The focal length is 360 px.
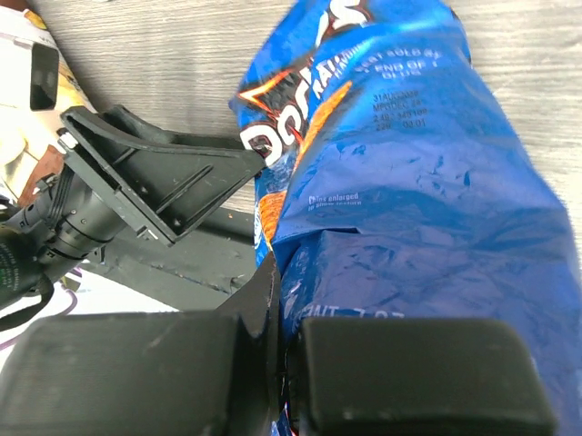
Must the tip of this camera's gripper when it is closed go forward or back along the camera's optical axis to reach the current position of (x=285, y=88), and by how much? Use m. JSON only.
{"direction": "forward", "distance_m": 0.057}

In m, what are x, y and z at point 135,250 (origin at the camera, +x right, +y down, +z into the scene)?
(-0.189, 0.039, 0.426)

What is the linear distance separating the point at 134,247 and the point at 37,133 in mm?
155

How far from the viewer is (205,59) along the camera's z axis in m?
0.327

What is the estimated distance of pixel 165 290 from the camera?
0.416 meters

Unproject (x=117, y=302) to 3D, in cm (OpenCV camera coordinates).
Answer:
(-22.9, 11.2, 46.5)

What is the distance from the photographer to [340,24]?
0.179 m

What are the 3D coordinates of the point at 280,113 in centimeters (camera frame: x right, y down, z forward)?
(-0.7, -6.3, 21.4)

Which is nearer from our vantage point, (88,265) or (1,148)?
(1,148)

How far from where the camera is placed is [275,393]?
71 millimetres

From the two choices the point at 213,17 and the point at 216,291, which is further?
the point at 216,291

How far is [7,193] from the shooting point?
0.394 metres

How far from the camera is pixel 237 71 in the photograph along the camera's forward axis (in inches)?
12.32

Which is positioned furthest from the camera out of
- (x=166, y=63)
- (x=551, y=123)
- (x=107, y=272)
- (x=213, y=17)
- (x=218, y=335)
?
(x=107, y=272)

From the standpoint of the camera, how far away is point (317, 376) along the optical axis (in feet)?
0.102

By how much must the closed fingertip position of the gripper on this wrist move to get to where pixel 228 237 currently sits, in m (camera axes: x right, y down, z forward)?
(-0.062, 0.002, 0.212)

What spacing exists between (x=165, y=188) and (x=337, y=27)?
0.143m

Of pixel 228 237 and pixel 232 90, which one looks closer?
pixel 232 90

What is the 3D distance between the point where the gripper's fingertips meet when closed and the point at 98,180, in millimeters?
150

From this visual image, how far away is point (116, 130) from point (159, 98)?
16.4 centimetres

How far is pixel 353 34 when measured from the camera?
17.1cm

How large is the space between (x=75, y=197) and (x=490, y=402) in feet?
0.896

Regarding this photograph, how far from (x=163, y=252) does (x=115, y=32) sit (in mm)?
242

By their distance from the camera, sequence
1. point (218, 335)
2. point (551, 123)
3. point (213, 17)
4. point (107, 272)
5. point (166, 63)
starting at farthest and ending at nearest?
point (107, 272) > point (166, 63) > point (213, 17) > point (551, 123) > point (218, 335)

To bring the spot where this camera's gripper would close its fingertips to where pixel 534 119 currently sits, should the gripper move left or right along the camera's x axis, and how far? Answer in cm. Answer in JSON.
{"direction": "right", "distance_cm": 15.6}

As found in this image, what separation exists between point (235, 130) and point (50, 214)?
6.40 inches

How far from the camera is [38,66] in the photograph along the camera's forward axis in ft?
0.731
